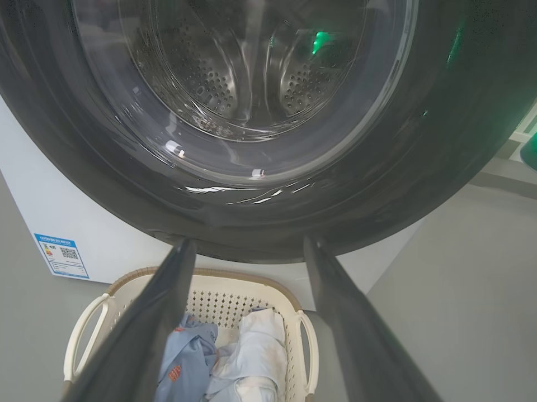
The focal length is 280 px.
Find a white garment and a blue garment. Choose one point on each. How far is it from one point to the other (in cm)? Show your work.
White garment: at (251, 366), depth ~ 35.8 cm
Blue garment: at (189, 353), depth ~ 34.3 cm
Gap across the image ~ 8.1 cm
Depth gap = 35.8 - 34.3 = 1.5 cm
Straight-line distance = sqrt(gap across the image**2 + depth gap**2) = sqrt(8.1**2 + 1.5**2) = 8.2 cm
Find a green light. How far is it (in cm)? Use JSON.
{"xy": [323, 38], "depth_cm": 27.9}
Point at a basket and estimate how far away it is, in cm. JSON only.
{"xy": [226, 293], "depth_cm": 45.4}
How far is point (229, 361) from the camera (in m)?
0.387
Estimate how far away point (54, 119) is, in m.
0.280
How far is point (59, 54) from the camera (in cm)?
25.7
